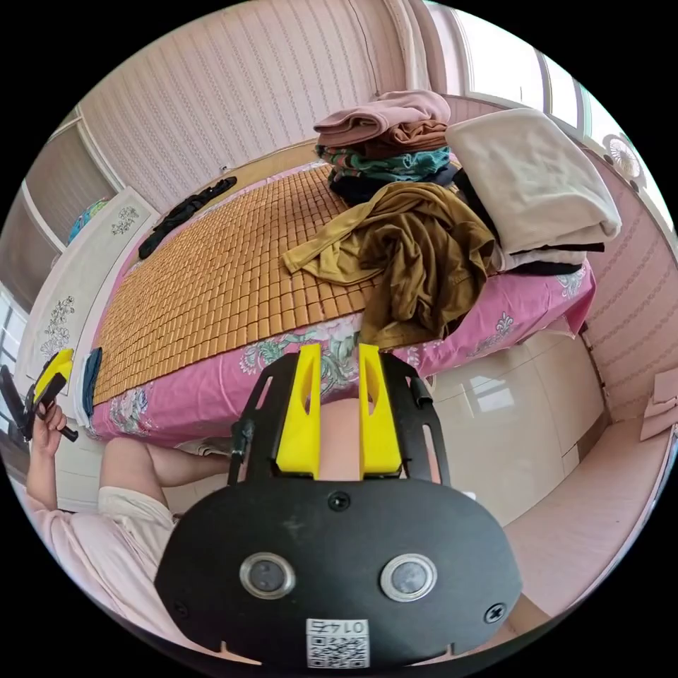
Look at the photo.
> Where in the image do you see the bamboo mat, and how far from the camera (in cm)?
[212, 282], 42.3 cm
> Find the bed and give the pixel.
[212, 395]
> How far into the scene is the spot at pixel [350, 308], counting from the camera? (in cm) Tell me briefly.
The distance between the lens and the spot at pixel [350, 308] is 30.7 cm.
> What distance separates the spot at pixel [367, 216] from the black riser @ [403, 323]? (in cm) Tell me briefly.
No black riser in view, so I can't say.
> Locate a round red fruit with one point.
I don't see the round red fruit anywhere in the frame.
